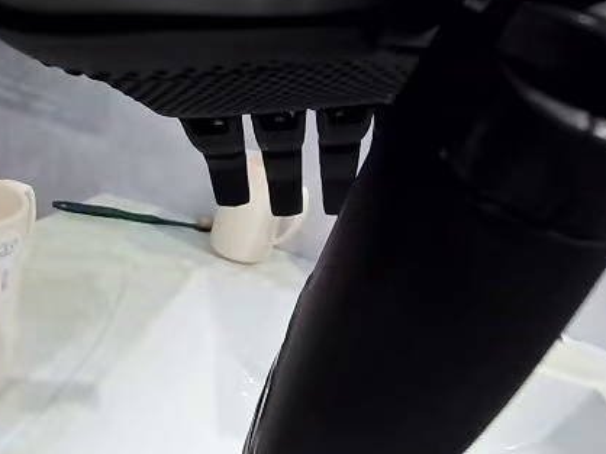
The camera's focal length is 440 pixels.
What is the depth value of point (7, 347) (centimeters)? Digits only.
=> 25.0
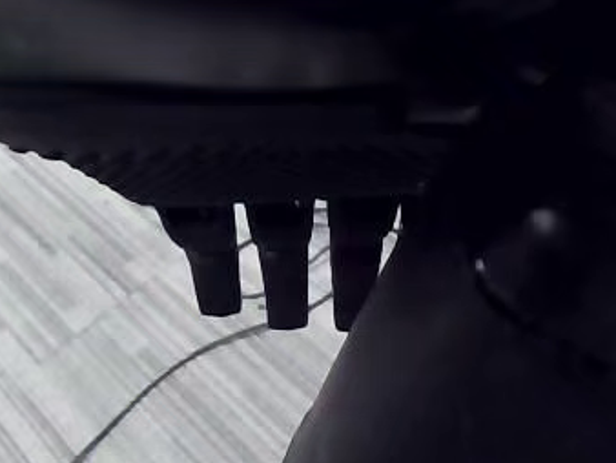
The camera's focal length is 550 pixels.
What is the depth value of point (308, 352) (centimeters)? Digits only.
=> 74.1
